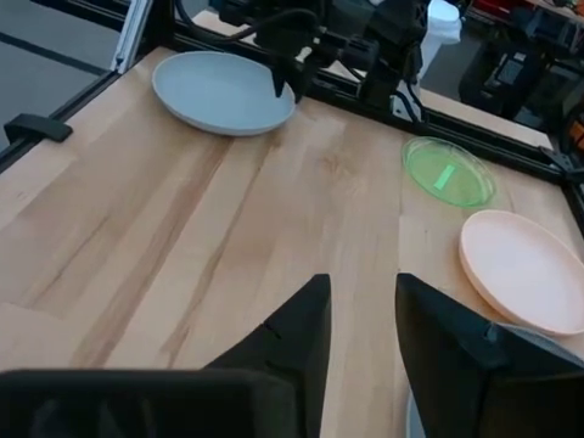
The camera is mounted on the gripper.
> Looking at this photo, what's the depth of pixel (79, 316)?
32.6 cm
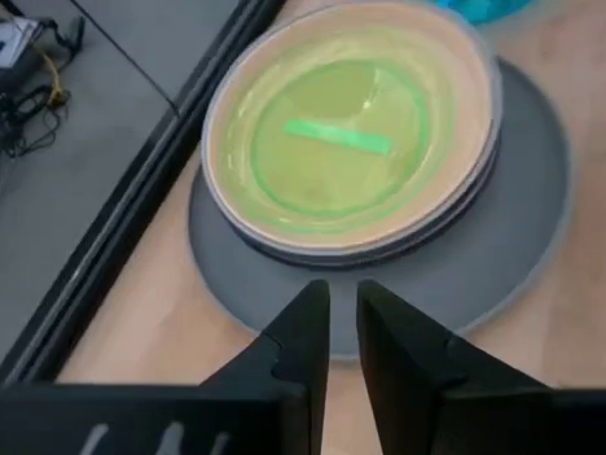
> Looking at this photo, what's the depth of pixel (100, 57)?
231.5 cm
